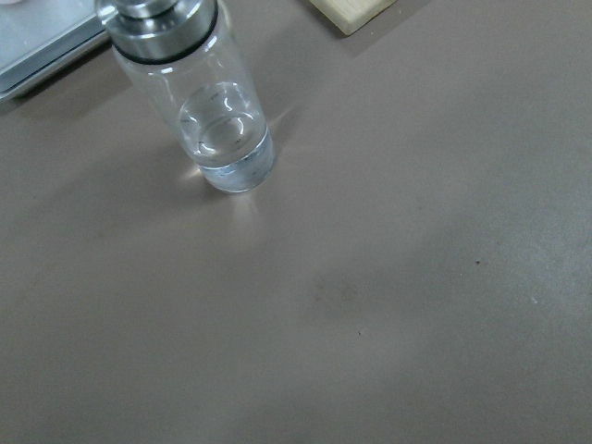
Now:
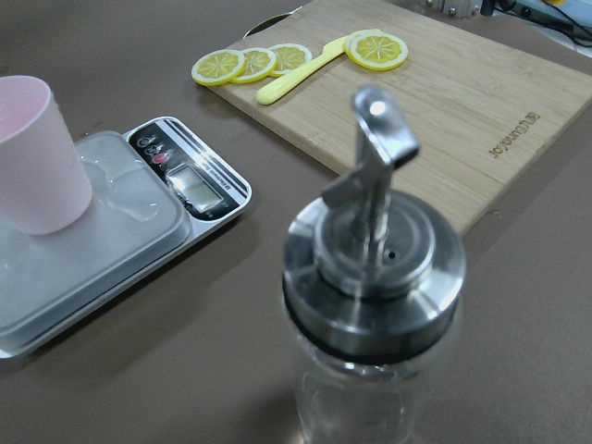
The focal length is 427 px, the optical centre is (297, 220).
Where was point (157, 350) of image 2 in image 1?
[106, 103]
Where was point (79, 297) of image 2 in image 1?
[41, 56]
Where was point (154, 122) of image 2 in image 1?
out of view
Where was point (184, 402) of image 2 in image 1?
[124, 139]
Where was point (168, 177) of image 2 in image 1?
out of view
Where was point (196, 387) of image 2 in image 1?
[133, 130]
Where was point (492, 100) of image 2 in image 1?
out of view
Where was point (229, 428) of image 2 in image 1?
[154, 157]
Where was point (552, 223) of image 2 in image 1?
[443, 19]
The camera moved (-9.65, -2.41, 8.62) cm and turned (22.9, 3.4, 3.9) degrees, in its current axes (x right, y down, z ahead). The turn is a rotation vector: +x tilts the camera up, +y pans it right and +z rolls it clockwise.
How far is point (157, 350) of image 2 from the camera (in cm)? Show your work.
In image 1: (106, 103)
Lens distortion: small
With the camera's turn undone = (106, 103) rotated by (-22.9, -3.4, -3.9) degrees = (77, 290)
Disparity in x = 77 - 157 = -80 px
Pixels from centre = 77 - 297 = -220 px
Depth = (focal length * move right - pixels from centre * move ahead) / disparity = (427 * (-9.65) - (-220) * 8.62) / (-80) = (-4120.55 - (-1896.4)) / (-80) = -2224.15 / (-80) = 27.8 cm
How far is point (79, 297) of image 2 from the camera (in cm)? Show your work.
In image 1: (41, 56)
Lens distortion: small
With the camera's turn undone = (41, 56) rotated by (-22.9, -3.4, -3.9) degrees = (17, 249)
Disparity in x = 17 - 79 = -62 px
Pixels from centre = 17 - 297 = -280 px
Depth = (focal length * move right - pixels from centre * move ahead) / disparity = (427 * (-9.65) - (-280) * 8.62) / (-62) = (-4120.55 - (-2413.6)) / (-62) = -1706.95 / (-62) = 27.5 cm
